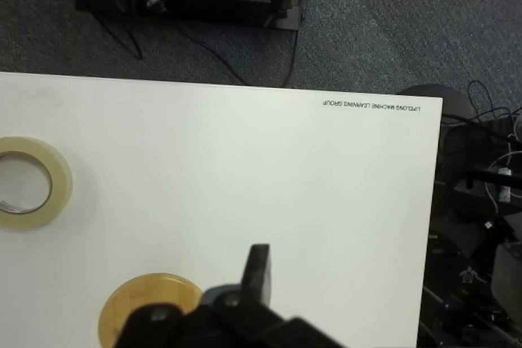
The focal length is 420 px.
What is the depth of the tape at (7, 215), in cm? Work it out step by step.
Real span ≈ 11.8 cm
Edges: (18, 137), (18, 229)
Span in the image = 229 - 137 = 92 px
Distance from the camera = focal length * real span / span in the image = 420 * 11.8 / 92 = 53.9 cm
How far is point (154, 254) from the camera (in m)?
0.60
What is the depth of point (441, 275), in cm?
129.7
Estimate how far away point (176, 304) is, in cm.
61.3
